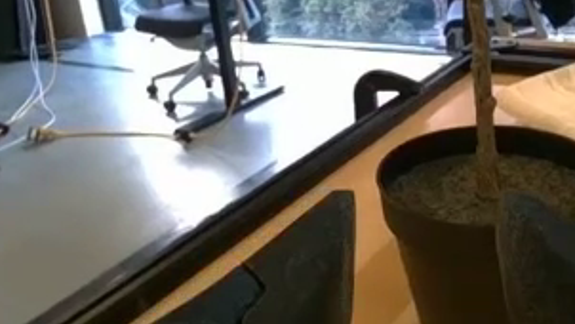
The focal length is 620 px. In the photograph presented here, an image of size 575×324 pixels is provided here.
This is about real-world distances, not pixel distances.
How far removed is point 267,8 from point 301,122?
1.383 meters

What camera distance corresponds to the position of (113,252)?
2.105 metres

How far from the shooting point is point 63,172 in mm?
2757

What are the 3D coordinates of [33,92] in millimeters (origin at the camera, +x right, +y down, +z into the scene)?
(-1513, -429, 3932)

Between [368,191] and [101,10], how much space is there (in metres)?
4.581

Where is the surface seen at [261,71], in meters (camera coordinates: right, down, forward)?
(-0.139, -0.527, 3.601)

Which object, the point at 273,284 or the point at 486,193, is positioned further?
the point at 486,193

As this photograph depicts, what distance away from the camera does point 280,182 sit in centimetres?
53.3

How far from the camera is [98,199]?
8.134 ft

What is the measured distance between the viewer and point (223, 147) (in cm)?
279.4

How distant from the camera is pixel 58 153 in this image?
2.974 meters

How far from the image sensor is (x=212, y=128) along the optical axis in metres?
3.009

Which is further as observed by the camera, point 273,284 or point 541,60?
point 541,60

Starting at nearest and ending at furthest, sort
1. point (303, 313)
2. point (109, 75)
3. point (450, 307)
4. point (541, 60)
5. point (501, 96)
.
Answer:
point (303, 313) < point (450, 307) < point (501, 96) < point (541, 60) < point (109, 75)

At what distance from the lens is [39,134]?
10.482 ft

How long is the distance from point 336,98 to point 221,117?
0.588 meters

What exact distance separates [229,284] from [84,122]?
3393 millimetres

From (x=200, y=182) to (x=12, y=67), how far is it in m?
2.683

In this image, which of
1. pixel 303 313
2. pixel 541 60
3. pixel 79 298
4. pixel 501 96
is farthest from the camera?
pixel 541 60

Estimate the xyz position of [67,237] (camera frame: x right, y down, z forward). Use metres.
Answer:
(-0.737, 0.250, 2.247)

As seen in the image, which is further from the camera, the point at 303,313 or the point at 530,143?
the point at 530,143

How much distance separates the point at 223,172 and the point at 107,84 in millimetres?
1650

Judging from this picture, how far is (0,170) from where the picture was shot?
286.7 centimetres
